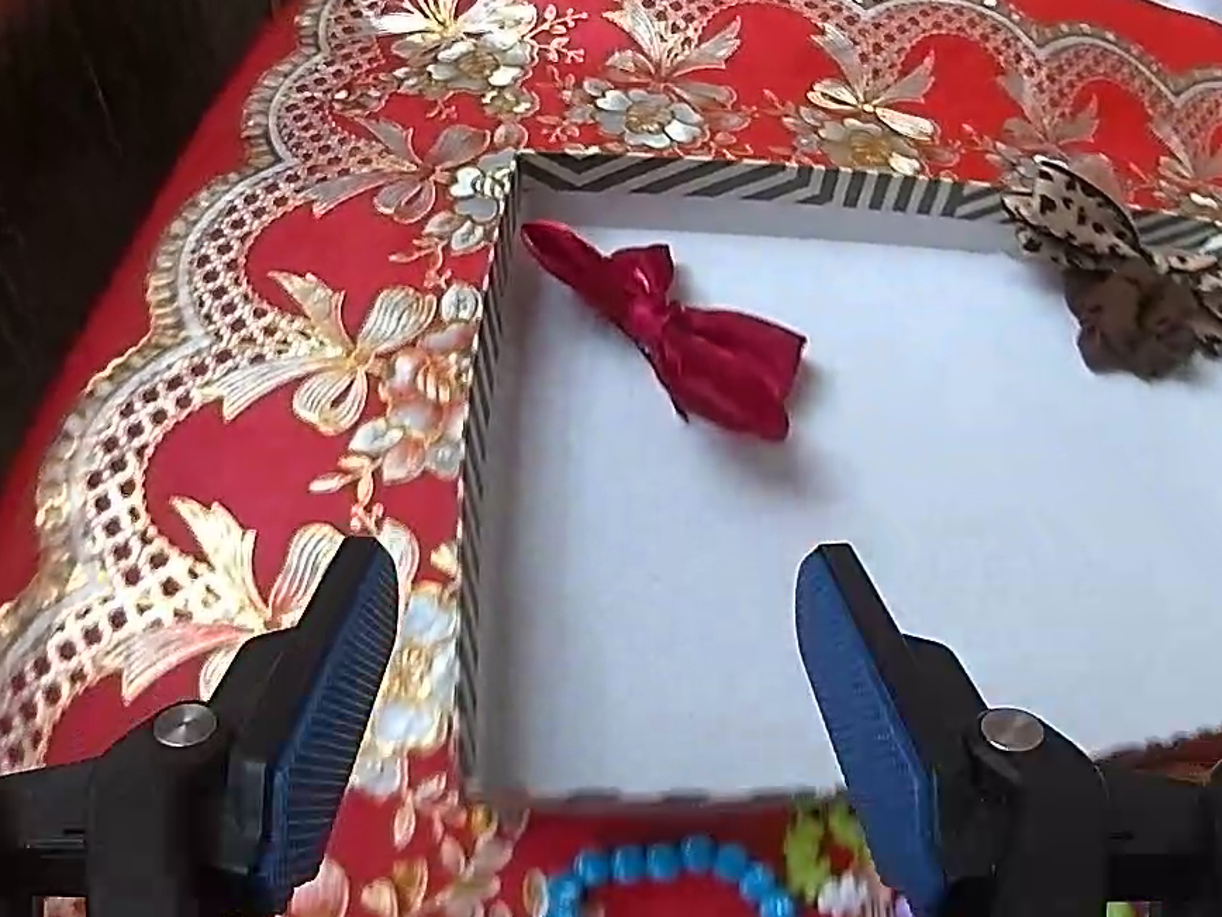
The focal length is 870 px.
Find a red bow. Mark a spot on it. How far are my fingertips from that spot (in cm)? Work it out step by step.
Where the fingertips would meet: pixel (591, 585), depth ≈ 13.1 cm
Red bow: pixel (725, 365), depth ≈ 26.6 cm
Forward = object depth − fingertip depth = 26.6 − 13.1 = 13.5 cm
Right of the fingertips ≈ 4.1 cm
Down from the fingertips ≈ -3.3 cm
Total distance = √(forward² + right² + down²) = √(13.5² + 4.1² + (-3.3)²) = 14.5 cm
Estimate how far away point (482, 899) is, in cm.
19.2
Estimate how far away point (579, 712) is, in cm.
22.3
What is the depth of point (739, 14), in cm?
42.7
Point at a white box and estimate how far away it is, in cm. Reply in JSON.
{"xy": [1139, 562], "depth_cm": 25.7}
